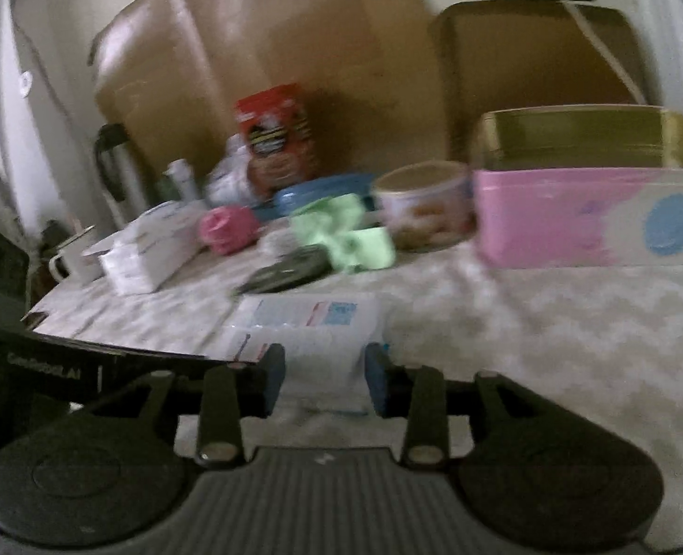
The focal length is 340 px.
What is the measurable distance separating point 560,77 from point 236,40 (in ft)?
1.785

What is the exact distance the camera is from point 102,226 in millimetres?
759

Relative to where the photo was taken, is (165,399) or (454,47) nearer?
(165,399)

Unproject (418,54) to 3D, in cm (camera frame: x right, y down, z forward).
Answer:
(12.4, -34.4, 44.8)

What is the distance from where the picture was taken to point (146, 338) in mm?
278

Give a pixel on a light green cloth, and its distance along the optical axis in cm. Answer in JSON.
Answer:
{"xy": [345, 235], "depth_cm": 30.0}

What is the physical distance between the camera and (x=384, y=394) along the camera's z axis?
9.1cm

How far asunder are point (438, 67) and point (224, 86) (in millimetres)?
384

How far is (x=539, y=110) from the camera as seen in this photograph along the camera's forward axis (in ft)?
1.262

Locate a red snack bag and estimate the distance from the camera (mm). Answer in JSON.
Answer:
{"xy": [275, 132], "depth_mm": 474}

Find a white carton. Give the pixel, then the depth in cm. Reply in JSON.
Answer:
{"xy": [153, 248], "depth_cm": 35.7}

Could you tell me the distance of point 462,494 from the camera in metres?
0.048

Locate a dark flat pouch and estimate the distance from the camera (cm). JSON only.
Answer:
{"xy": [284, 267], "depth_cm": 30.1}

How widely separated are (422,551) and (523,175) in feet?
0.700

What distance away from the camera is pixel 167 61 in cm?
53.3

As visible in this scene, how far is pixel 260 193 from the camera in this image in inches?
21.45

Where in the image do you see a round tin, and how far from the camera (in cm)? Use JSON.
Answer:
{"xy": [425, 211], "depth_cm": 26.0}

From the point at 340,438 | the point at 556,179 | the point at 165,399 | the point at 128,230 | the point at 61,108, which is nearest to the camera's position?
the point at 165,399

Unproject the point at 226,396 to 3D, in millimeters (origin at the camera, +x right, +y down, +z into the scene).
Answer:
(-27, 28, 75)

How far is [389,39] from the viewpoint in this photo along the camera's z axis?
0.444m

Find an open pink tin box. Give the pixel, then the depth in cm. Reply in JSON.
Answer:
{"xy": [565, 215], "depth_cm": 19.2}

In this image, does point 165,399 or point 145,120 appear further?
point 145,120

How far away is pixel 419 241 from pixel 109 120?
31.17 inches
